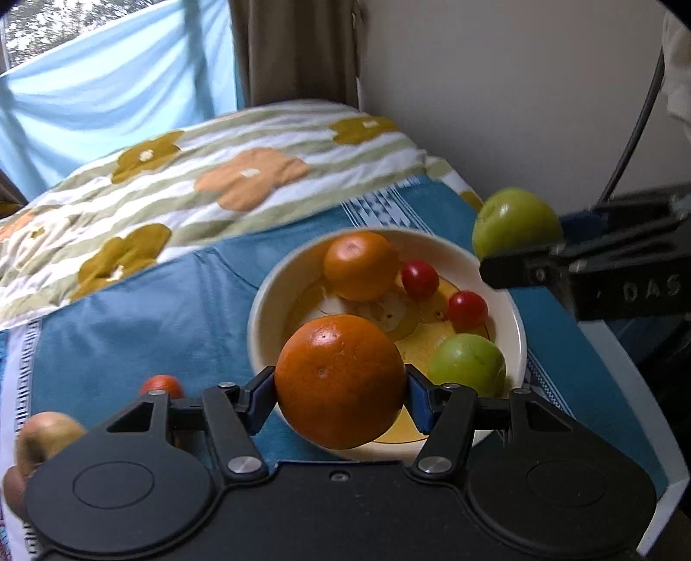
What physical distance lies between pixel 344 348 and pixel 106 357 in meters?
0.246

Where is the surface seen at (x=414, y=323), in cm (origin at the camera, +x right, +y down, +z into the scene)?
(6.0, 1.9, 25.6)

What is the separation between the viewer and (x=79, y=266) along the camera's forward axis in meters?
0.581

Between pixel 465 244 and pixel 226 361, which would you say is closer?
pixel 226 361

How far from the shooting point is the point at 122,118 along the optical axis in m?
1.023

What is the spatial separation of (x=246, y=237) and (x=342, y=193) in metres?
0.423

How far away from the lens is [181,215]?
2.166 ft

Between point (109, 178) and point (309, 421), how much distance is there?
112.7 centimetres

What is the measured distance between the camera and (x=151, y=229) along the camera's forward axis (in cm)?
62.7

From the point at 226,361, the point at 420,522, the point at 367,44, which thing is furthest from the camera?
the point at 367,44

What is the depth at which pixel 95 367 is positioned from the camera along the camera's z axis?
0.229 metres

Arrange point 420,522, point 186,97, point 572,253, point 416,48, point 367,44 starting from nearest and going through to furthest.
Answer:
point 420,522
point 572,253
point 416,48
point 367,44
point 186,97

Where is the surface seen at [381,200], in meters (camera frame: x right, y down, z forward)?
(0.047, -0.115, 0.360)

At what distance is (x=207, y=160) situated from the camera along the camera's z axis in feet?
2.677

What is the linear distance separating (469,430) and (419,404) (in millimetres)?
37

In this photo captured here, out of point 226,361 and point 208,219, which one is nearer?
point 226,361

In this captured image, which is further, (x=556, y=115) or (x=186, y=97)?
(x=186, y=97)

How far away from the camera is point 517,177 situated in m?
0.749

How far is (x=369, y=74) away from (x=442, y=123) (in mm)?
472

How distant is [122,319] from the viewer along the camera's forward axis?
262 mm

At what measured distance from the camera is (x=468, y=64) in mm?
691

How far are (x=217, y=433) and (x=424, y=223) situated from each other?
0.316m

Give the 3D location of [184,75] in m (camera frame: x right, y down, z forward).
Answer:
(-0.689, -0.989, 1.044)
